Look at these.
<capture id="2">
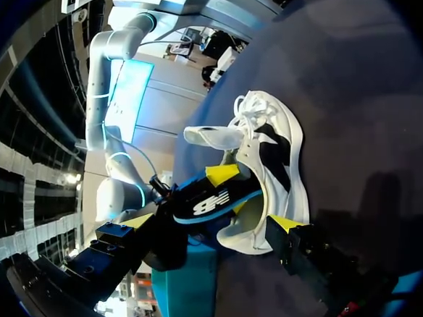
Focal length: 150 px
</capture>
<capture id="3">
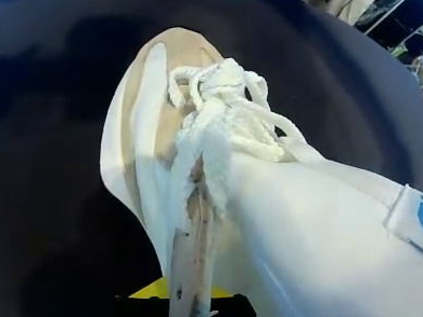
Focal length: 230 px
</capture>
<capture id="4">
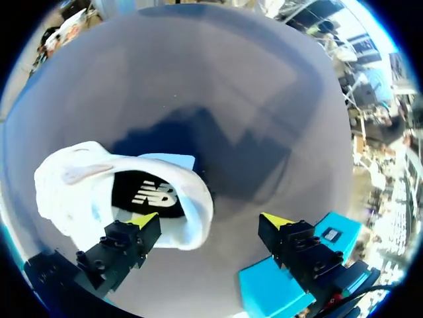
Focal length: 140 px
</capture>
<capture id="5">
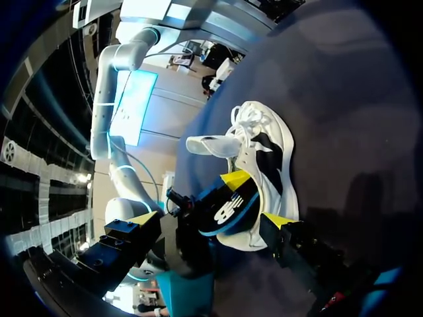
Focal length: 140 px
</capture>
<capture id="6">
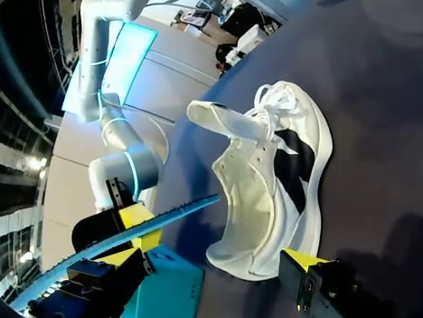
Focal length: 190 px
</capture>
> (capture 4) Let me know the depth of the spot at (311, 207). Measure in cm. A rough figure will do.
28 cm
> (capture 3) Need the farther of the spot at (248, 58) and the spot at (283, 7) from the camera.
the spot at (283, 7)
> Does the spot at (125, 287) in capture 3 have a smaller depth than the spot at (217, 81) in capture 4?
yes
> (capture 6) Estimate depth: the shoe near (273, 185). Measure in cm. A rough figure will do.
17 cm
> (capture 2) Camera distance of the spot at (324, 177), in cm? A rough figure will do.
17 cm
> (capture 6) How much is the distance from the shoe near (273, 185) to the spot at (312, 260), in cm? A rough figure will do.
10 cm
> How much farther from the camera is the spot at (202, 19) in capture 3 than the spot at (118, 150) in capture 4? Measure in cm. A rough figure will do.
10 cm
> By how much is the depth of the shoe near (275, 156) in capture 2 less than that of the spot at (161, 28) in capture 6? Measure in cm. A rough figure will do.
229 cm
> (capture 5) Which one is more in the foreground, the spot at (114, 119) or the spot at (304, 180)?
the spot at (304, 180)
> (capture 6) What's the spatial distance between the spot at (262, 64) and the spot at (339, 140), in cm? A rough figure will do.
33 cm
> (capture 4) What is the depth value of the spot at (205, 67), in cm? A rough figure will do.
19 cm
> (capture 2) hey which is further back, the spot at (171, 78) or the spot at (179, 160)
the spot at (171, 78)
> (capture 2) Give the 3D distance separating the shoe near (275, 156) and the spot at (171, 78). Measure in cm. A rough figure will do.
291 cm
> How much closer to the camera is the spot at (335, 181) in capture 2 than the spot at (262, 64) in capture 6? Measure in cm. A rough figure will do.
30 cm
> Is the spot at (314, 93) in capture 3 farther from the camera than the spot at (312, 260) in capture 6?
yes
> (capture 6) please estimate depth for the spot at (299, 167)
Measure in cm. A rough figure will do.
20 cm
